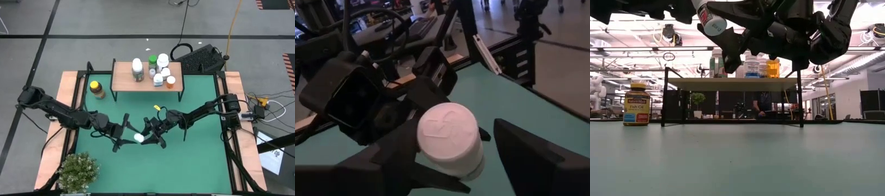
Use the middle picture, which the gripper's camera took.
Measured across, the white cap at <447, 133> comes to 0.032 m.
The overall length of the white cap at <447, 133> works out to 0.045 m.
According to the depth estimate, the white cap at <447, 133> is 0.095 m from the camera.
